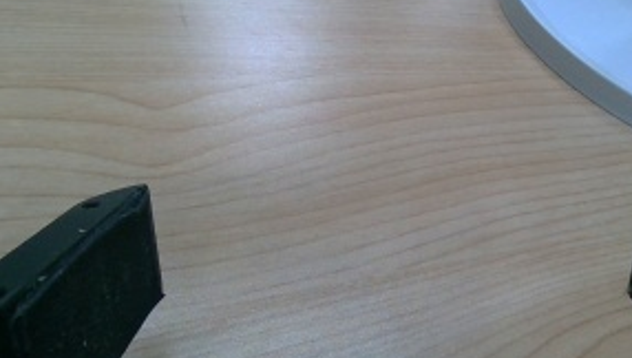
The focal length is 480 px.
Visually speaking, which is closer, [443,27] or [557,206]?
[557,206]

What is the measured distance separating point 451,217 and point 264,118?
0.07 meters

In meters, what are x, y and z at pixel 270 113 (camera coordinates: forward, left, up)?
(0.166, 0.015, 0.022)

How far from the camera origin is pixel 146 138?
0.488 ft

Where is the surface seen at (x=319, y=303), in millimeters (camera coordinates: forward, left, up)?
(123, -1, -32)

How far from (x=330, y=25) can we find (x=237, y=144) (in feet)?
0.28

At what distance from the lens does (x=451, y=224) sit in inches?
5.85

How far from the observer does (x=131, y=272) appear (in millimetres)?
81

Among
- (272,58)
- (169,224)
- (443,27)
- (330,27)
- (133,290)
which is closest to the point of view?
(133,290)

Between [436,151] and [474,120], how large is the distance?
1.12 inches

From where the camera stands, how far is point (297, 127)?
0.540 ft

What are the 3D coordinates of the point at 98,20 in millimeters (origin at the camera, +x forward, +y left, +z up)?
(181, 79, 58)

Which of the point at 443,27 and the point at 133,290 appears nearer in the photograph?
the point at 133,290

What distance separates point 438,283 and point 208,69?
10.9 cm

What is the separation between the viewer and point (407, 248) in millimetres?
139

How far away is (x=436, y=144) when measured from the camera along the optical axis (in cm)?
17.2

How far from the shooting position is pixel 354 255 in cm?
13.5

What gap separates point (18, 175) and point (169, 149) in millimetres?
39

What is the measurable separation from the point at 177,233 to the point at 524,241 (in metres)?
0.10

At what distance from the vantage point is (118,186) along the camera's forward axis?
13.5 cm

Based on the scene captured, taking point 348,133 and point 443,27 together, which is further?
point 443,27

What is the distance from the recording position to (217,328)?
114 millimetres

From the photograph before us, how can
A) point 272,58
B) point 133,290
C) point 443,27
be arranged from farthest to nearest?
point 443,27 → point 272,58 → point 133,290
